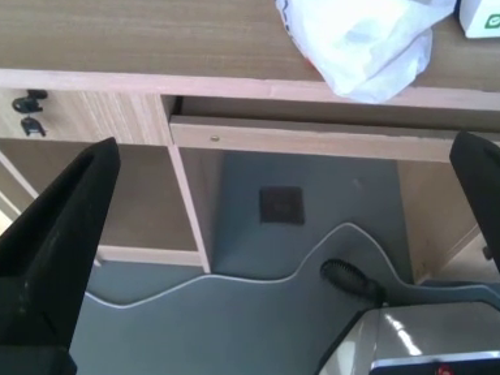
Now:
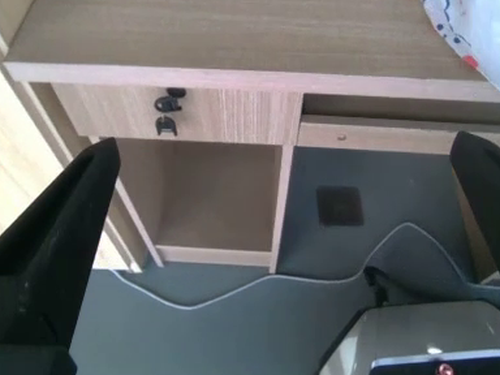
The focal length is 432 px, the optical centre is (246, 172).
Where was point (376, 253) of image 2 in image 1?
[315, 253]
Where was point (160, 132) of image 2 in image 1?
[29, 132]
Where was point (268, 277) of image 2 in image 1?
[204, 277]
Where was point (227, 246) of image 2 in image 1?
[158, 246]
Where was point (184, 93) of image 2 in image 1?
[45, 94]
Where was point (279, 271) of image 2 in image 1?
[214, 271]
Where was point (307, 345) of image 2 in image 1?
[236, 345]
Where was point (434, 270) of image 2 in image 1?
[369, 270]
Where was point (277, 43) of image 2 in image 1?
[129, 44]
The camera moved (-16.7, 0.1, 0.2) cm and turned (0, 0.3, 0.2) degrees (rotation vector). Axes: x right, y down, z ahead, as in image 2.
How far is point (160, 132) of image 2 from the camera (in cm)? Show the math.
Same point in image 1: (29, 132)
Lens distortion: small
Corrected for the turn = (29, 132) rotated by (0, -0.3, -0.2) degrees = (26, 133)
Disparity in x = 26 - 160 = -134 px
Pixels from centre = 26 - 246 = -220 px
Depth = (focal length * move right - pixels from centre * move ahead) / disparity = (432 * (-16.7) - (-220) * 0.2) / (-134) = (-7214.4 - (-44)) / (-134) = -7170.4 / (-134) = 53.5 cm
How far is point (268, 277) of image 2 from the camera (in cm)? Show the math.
Same point in image 1: (204, 277)
Lens distortion: small
Corrected for the turn = (204, 277) rotated by (0, -0.3, -0.2) degrees = (202, 277)
Disparity in x = 202 - 268 = -66 px
Pixels from centre = 202 - 246 = -44 px
Depth = (focal length * move right - pixels from centre * move ahead) / disparity = (432 * (-16.7) - (-44) * 0.2) / (-66) = (-7214.4 - (-8.8)) / (-66) = -7205.6 / (-66) = 109.2 cm
